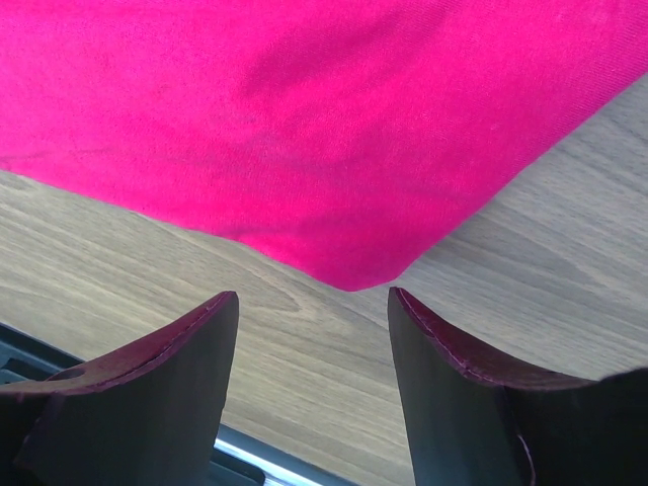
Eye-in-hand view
the spot at pixel column 148, row 44 distance from lens: 151 millimeters
measured depth of the spot at pixel column 455, row 281: 182 millimeters
estimated 3D distance, the spot at pixel column 28, row 245 to the spot at pixel column 322, row 347: 174 millimeters
camera depth of the spot at pixel column 96, row 418: 58 millimeters
the spot at pixel column 308, row 378 range from camera: 229 millimeters
camera-to-spot at pixel column 19, row 36 distance: 161 millimeters
